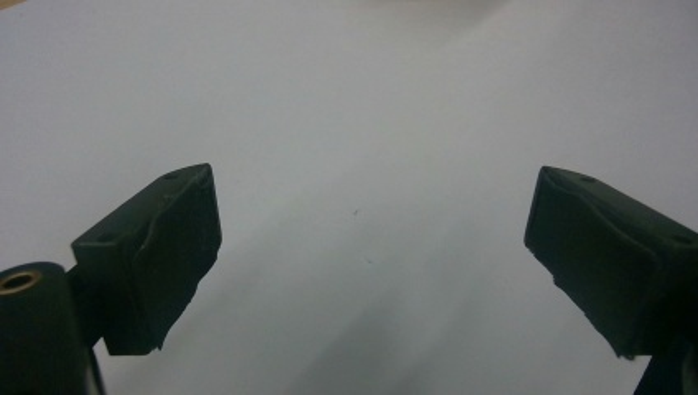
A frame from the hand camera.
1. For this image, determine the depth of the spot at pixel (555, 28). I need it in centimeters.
The camera is 25.4 cm from the spot at pixel (555, 28).
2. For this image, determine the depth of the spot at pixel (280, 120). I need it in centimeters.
The camera is 21.1 cm from the spot at pixel (280, 120).
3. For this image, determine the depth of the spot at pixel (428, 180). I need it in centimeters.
The camera is 17.9 cm from the spot at pixel (428, 180).
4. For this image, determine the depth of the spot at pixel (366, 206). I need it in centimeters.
The camera is 17.1 cm from the spot at pixel (366, 206).
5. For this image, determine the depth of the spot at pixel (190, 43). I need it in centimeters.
The camera is 26.9 cm from the spot at pixel (190, 43).
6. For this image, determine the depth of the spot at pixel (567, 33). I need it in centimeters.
The camera is 25.0 cm from the spot at pixel (567, 33).
